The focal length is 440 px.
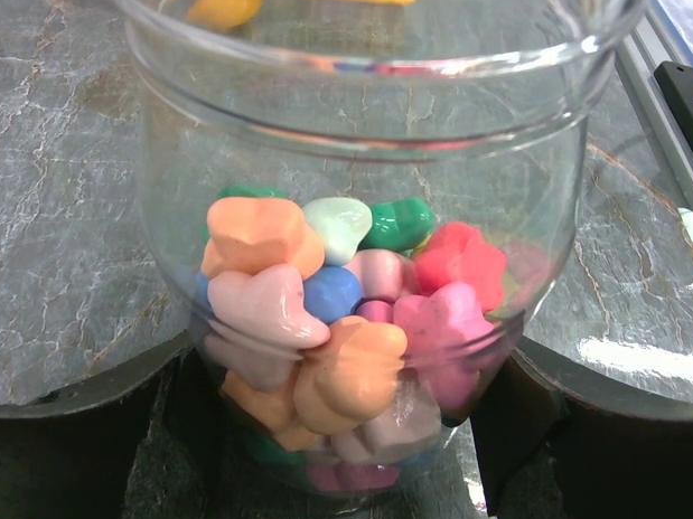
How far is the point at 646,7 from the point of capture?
0.408 meters

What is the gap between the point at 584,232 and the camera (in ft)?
0.709

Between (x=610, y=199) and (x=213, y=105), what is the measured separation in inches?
8.51

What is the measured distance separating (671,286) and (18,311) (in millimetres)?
270

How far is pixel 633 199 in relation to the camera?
9.40 inches

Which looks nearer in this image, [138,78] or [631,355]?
[631,355]

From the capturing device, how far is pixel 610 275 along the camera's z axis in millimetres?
202

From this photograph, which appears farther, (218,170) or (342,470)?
(218,170)

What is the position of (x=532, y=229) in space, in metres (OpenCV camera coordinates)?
(0.087, -0.014, 0.202)

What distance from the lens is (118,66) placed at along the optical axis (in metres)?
0.226

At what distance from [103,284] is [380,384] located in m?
0.124

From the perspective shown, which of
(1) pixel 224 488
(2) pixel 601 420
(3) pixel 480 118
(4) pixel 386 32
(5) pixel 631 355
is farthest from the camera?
(4) pixel 386 32

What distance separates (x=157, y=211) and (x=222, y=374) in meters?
0.110

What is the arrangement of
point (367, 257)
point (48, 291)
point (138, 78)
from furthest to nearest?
point (138, 78), point (48, 291), point (367, 257)

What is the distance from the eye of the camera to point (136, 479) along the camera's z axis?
0.077 m

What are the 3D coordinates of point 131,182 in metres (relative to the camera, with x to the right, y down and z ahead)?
(-0.090, -0.032, 0.184)

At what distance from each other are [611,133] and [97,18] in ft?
1.036

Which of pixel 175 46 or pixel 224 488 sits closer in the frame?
pixel 224 488

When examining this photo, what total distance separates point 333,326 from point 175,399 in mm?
39

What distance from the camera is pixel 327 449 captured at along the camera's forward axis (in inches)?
3.47

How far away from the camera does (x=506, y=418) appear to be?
0.102 meters

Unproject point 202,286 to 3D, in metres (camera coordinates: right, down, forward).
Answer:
(-0.028, 0.005, 0.085)

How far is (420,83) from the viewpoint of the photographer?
0.833ft
